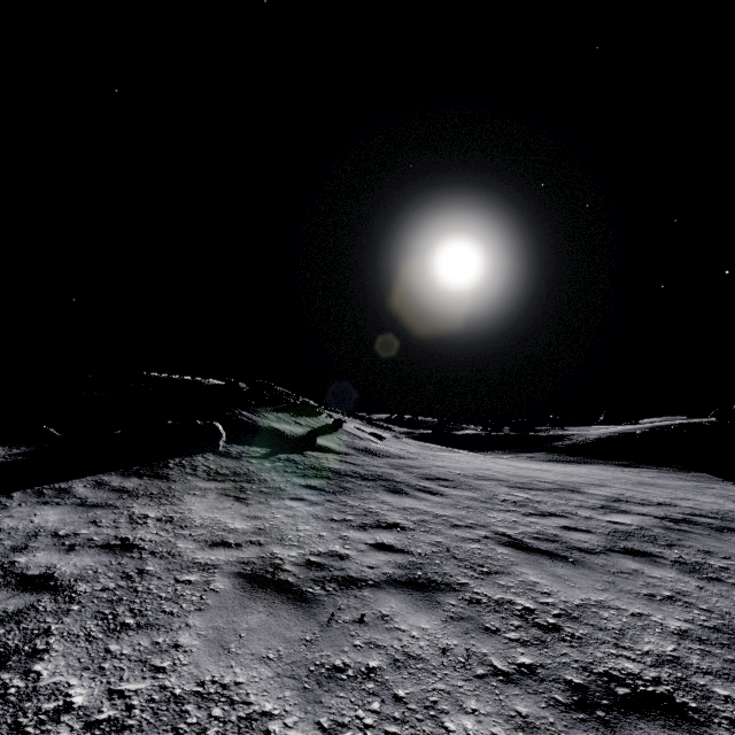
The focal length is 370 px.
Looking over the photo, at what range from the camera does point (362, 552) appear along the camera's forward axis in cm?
527

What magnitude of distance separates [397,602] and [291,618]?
3.81 ft

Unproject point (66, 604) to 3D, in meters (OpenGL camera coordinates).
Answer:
(-2.89, -2.27, -3.52)

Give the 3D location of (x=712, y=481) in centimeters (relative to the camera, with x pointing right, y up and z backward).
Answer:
(1340, -444, -1427)

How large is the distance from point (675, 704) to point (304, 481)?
801cm

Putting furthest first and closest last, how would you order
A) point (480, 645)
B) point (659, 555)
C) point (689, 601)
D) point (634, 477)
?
point (634, 477) > point (659, 555) > point (689, 601) > point (480, 645)

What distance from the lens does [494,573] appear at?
4.89m

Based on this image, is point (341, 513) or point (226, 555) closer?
point (226, 555)

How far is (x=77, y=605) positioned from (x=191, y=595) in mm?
994

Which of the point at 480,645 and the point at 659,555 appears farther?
the point at 659,555

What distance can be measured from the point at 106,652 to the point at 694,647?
17.4 ft

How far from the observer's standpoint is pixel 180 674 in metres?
2.75

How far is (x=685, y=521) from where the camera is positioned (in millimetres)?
8180

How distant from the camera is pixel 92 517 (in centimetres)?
593

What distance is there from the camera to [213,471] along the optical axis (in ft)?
32.0

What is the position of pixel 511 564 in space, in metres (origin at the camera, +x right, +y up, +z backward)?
(2.05, -2.81, -5.24)

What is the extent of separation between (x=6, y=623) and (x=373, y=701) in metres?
3.24

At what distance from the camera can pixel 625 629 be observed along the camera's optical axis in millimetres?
3775

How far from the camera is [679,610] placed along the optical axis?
426 cm

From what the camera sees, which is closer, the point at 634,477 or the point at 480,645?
the point at 480,645

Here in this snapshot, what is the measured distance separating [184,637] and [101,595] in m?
1.24

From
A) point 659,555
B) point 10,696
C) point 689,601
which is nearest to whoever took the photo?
point 10,696

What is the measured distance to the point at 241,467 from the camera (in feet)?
34.2
